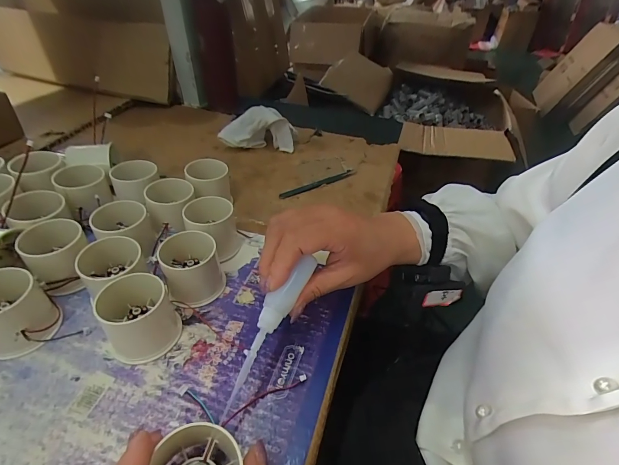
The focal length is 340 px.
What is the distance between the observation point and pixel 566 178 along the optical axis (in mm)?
277

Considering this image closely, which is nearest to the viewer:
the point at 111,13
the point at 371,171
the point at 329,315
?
the point at 329,315

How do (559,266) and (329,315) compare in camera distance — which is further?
(329,315)

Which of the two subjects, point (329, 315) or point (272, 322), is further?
point (329, 315)

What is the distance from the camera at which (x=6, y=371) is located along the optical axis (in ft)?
0.854

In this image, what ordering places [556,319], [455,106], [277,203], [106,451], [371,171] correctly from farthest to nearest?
[455,106]
[371,171]
[277,203]
[106,451]
[556,319]

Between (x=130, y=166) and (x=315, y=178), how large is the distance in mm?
239

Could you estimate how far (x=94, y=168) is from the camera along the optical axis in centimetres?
39.4

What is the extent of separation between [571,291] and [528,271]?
0.103 feet

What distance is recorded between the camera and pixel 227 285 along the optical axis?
33.7 centimetres

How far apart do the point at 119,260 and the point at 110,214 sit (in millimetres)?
60

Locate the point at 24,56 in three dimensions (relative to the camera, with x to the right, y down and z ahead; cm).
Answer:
(-57.7, -35.7, 68.2)

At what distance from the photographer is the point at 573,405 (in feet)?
0.561

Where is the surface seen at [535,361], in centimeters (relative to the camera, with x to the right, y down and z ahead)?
(13.3, 7.6, 19.8)

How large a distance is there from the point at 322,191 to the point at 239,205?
115 mm

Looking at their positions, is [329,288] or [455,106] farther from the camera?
[455,106]

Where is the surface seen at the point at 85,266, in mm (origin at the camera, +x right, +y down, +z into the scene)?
(-207, 31, 312)

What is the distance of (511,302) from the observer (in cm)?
22.7

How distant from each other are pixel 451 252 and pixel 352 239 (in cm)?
13.1

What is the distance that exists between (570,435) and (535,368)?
0.035m

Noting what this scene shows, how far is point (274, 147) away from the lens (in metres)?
0.558

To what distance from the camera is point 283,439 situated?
0.236 metres

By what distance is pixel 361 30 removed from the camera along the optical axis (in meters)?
2.226
